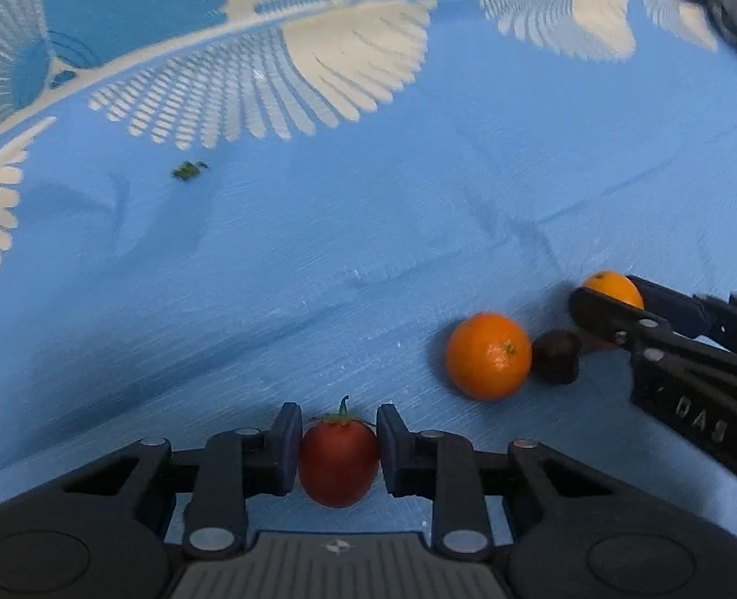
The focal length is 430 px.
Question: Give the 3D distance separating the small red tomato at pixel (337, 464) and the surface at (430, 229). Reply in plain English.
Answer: Looks like 12.9 centimetres.

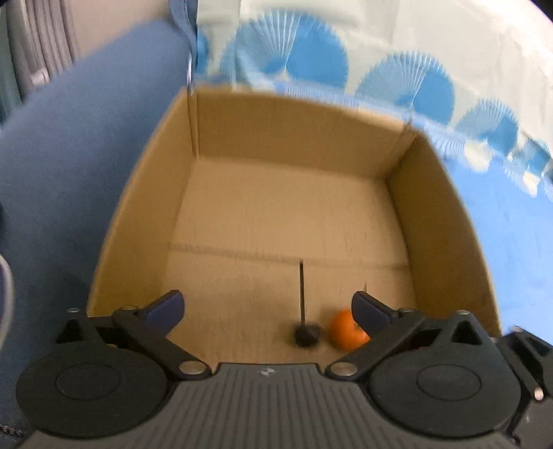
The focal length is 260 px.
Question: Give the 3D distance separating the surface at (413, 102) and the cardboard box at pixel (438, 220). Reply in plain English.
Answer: Looks like 40.8 centimetres.

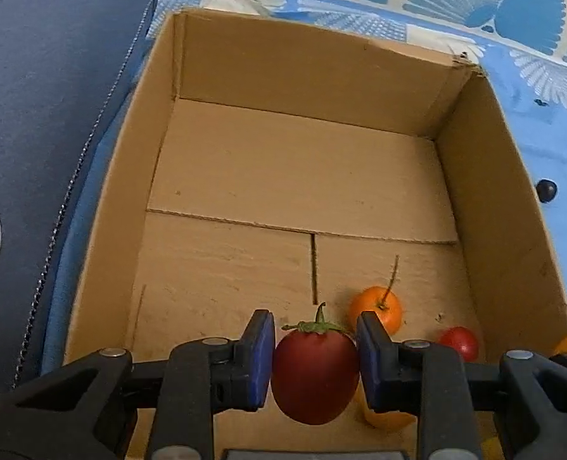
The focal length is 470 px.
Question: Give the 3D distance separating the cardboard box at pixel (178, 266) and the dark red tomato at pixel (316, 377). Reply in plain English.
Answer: Looks like 22.3 centimetres.

